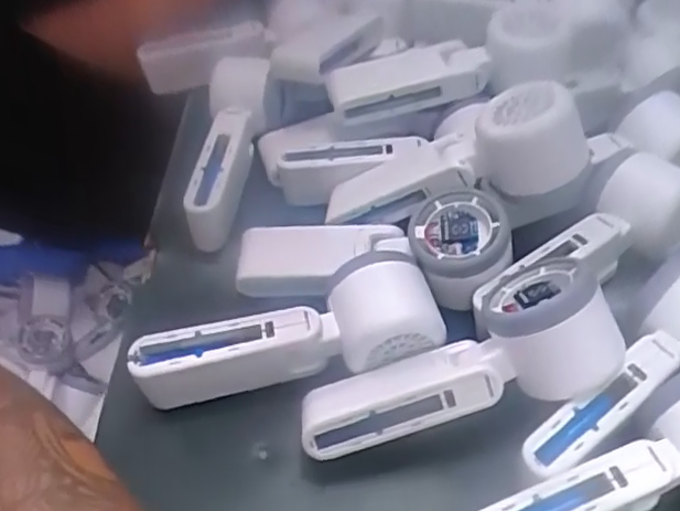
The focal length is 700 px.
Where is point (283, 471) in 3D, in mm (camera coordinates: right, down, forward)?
(-30, 114, 370)

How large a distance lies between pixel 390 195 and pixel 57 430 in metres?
0.23

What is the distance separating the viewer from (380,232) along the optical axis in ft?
1.41

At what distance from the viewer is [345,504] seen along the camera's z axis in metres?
0.36

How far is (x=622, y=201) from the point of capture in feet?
1.40

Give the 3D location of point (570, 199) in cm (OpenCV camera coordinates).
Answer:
(14.3, -3.5, 43.1)

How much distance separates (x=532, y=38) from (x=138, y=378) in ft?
1.13

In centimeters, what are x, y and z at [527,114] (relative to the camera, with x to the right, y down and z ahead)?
(10.7, -8.0, 39.4)

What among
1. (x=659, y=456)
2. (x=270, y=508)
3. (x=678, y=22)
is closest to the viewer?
(x=659, y=456)

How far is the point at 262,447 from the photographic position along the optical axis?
0.38m

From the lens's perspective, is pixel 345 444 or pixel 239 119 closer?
pixel 345 444

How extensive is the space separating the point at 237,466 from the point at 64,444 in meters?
0.09

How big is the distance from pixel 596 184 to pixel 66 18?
43.5 cm

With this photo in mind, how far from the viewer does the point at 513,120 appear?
398mm

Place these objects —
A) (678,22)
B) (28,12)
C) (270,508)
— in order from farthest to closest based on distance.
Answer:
1. (28,12)
2. (678,22)
3. (270,508)

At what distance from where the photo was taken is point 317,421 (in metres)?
0.35

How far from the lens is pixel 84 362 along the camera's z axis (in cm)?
74.7

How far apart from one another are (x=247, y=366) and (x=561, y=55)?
320 millimetres

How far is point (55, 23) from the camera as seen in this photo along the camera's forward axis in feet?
1.92

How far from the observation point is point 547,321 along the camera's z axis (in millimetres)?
329

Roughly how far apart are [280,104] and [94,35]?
0.621 feet

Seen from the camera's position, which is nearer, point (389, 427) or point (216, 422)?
point (389, 427)
